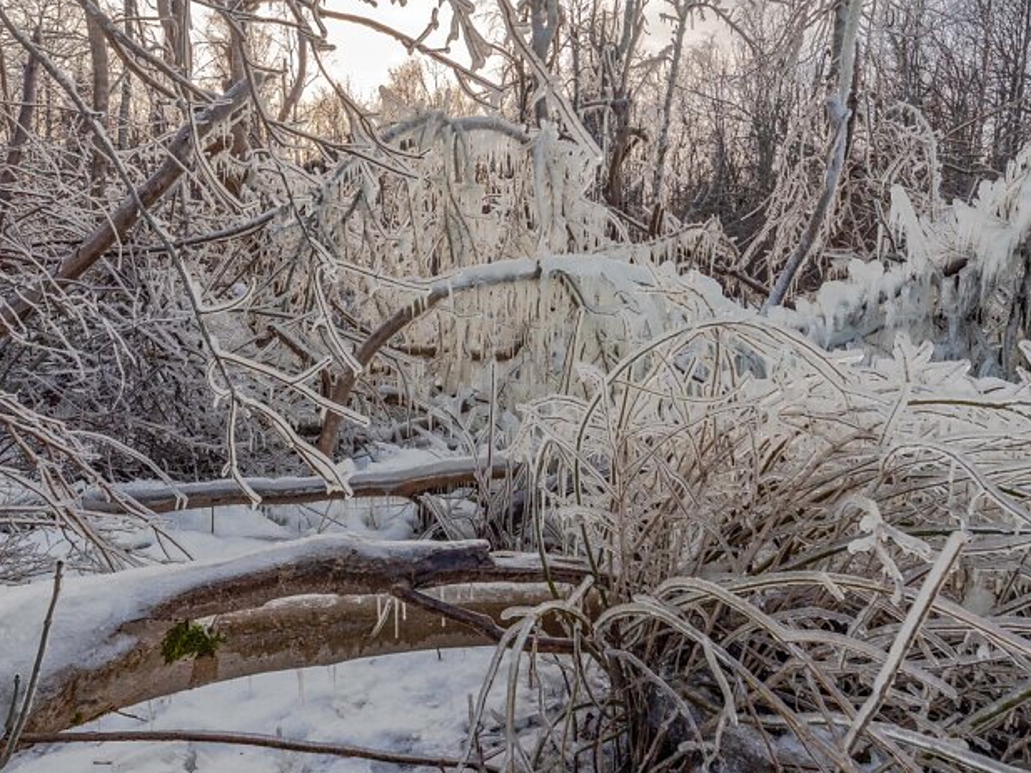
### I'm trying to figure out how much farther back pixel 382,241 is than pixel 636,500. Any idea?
2.60 metres

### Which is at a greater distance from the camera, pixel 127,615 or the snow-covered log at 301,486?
the snow-covered log at 301,486

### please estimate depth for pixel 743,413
2.61 metres

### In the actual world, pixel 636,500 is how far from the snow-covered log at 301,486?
2.09 metres

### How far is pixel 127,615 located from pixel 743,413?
1.58 metres

